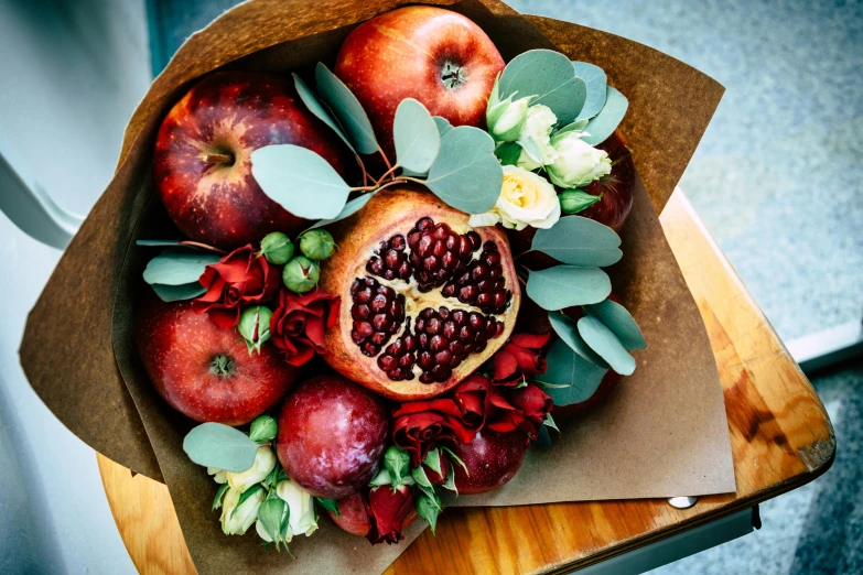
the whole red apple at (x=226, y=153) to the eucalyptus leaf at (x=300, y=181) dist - 48 millimetres.
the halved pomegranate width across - 91 millimetres.
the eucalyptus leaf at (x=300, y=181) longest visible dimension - 43 millimetres.
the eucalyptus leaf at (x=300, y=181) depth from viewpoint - 354 millimetres.
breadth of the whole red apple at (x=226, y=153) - 78 millimetres.
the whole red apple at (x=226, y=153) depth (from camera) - 382 millimetres.
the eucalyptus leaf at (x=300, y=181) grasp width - 25 millimetres.
